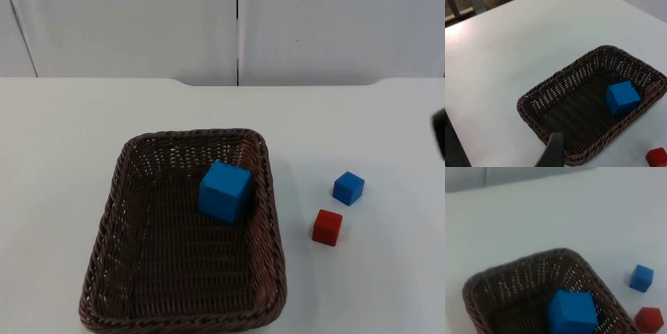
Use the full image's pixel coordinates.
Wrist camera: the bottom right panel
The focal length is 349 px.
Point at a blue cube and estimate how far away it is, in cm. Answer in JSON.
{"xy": [572, 315], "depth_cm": 45.9}
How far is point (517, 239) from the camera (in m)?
0.63
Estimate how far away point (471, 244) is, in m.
0.61
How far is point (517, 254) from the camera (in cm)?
60.4
